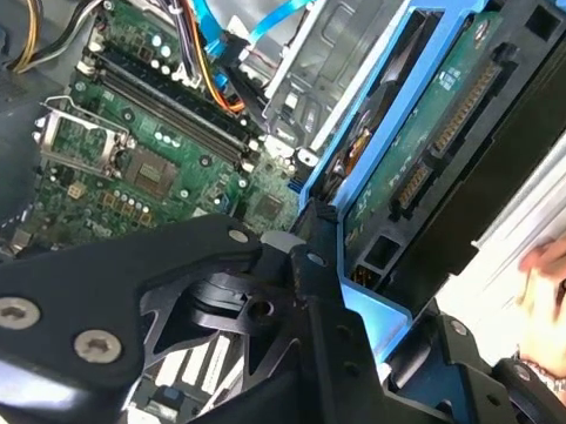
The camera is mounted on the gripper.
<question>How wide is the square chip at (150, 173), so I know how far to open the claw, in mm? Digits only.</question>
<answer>41</answer>
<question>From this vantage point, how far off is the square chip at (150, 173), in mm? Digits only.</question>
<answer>431</answer>
